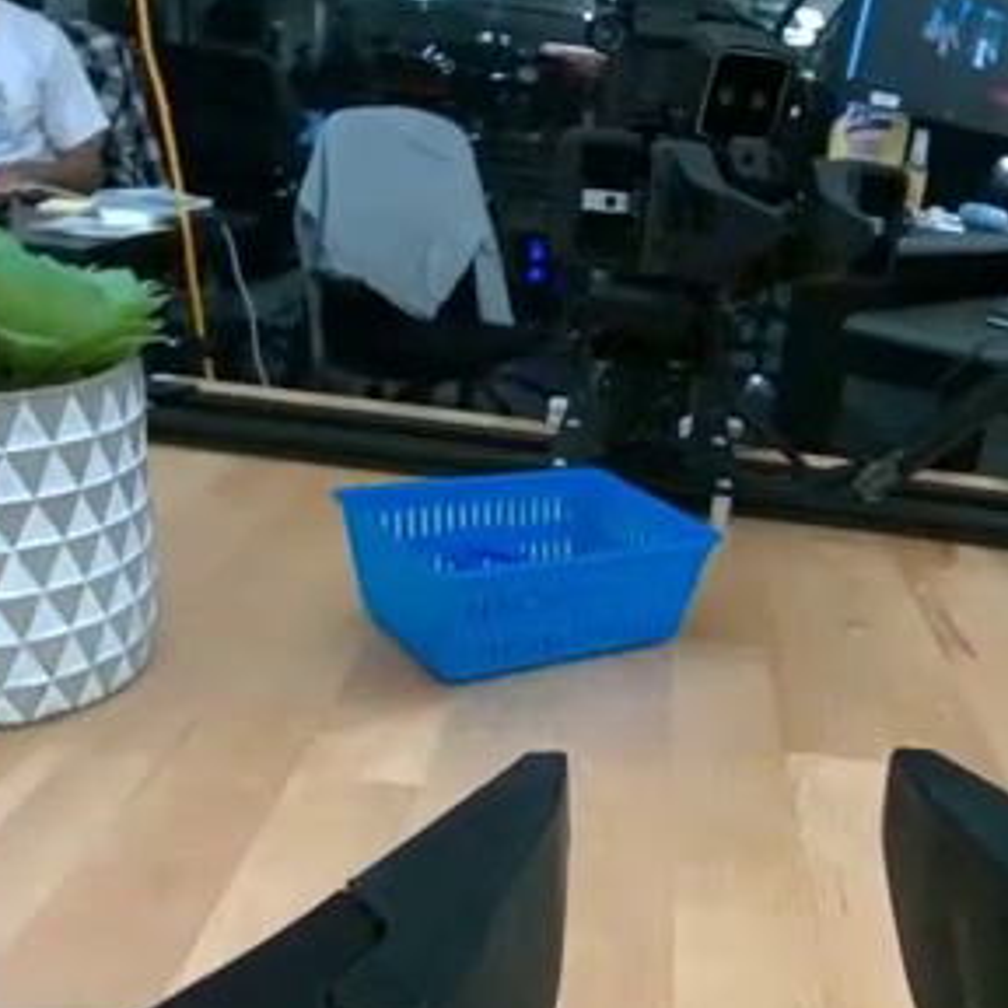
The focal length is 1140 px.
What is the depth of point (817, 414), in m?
1.327
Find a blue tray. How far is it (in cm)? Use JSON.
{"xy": [526, 568], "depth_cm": 48.7}
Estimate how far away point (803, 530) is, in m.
0.750
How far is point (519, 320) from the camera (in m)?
2.441
